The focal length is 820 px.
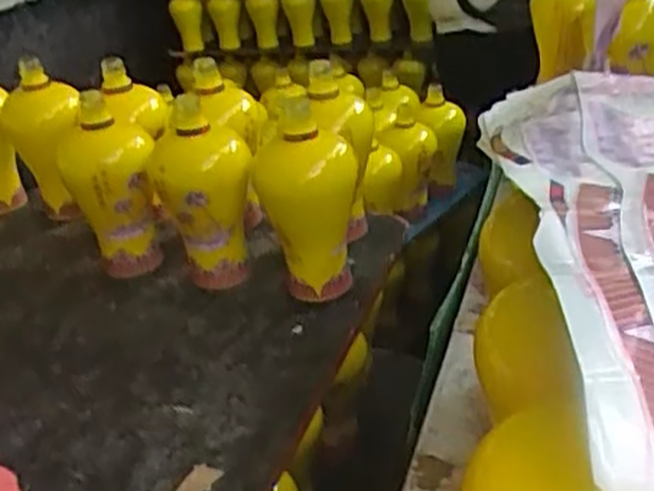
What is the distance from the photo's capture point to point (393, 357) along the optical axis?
116.2cm

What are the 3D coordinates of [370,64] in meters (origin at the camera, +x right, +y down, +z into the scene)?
(0.094, -0.392, 1.777)

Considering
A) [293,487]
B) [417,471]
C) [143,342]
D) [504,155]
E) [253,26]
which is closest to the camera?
[504,155]

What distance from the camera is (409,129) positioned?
1310 millimetres

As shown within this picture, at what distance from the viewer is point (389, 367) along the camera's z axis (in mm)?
1156

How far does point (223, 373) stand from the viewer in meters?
0.795

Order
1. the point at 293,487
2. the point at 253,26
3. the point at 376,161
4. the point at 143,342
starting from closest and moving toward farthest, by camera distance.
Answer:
the point at 293,487
the point at 143,342
the point at 376,161
the point at 253,26

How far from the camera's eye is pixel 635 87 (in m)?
0.531

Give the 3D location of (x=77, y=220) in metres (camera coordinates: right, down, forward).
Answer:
(-0.309, -0.031, 1.020)

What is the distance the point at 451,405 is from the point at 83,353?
0.390 m

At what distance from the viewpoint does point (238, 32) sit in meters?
2.091

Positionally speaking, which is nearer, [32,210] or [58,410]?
[58,410]

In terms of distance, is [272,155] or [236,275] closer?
[272,155]

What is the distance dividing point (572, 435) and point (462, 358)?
33.2 centimetres

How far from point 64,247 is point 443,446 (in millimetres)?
612

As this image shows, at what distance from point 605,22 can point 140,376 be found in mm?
526

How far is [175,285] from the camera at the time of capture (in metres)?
0.915

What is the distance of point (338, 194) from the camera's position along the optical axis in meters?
0.788

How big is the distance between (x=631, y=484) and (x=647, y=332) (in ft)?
0.214

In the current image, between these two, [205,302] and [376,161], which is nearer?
[205,302]

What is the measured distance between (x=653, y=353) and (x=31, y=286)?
0.814 m

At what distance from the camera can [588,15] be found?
88.6 centimetres

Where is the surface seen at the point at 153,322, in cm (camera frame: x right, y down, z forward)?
(-18.2, 8.1, 86.5)
